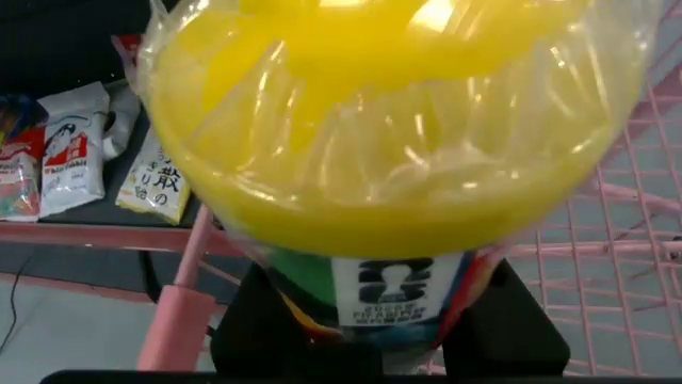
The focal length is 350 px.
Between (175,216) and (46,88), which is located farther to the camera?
(46,88)

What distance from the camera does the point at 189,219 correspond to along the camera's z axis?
1.579 ft

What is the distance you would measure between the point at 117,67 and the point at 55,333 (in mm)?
904

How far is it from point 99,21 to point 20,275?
1.046 metres

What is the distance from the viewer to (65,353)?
1027mm

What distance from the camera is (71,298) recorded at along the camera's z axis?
3.582 ft

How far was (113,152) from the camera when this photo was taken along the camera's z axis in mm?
567

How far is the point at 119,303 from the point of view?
1.025m

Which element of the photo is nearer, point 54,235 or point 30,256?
point 54,235

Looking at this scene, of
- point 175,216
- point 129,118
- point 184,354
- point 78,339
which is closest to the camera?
point 184,354

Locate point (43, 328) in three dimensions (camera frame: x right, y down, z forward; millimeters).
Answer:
(-916, 420, 1089)

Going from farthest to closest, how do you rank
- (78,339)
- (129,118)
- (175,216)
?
(78,339), (129,118), (175,216)

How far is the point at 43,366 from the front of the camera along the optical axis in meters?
1.036

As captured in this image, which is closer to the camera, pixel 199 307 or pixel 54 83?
pixel 199 307

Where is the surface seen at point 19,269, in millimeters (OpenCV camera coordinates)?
(-1048, 252, 1154)

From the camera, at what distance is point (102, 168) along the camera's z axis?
0.593 metres

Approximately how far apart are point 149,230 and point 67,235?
0.187 meters

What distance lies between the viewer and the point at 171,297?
0.552 feet

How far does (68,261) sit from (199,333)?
1203 mm

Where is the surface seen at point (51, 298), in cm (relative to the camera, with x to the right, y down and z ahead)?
(-91.6, 33.7, 112.0)

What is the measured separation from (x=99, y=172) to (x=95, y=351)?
72.1cm

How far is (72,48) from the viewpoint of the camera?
61.4cm

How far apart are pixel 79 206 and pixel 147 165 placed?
0.511 ft
